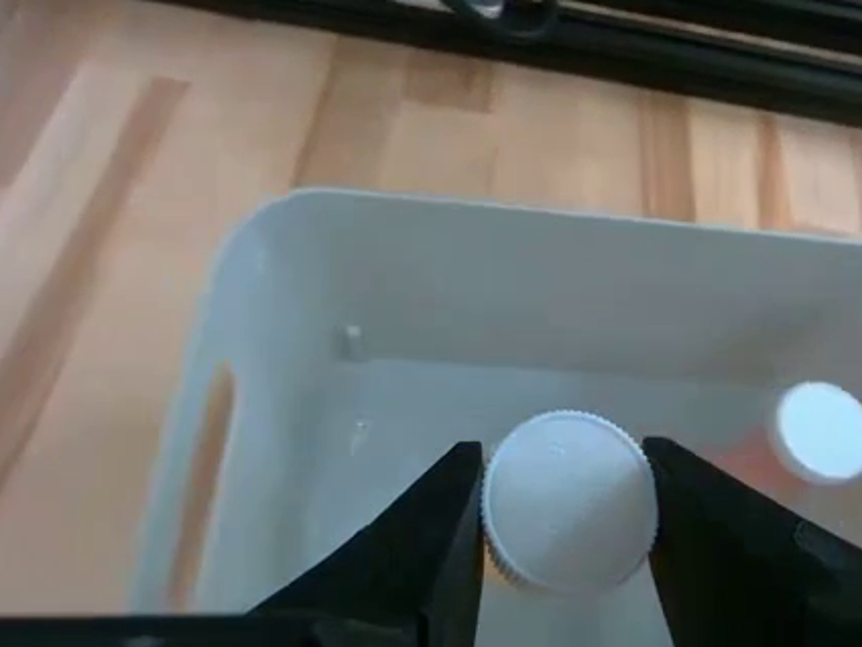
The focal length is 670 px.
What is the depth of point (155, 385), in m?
0.215
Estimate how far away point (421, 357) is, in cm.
22.4
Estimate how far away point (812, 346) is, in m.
0.211
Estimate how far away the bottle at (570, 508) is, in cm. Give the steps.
Actual span ≈ 2.7 cm
Edges: (570, 412), (570, 595)
Apparent span = 595 - 412 = 183 px
Distance from the camera = focal length * actual span / apparent span = 670 * 2.7 / 183 = 9.9 cm
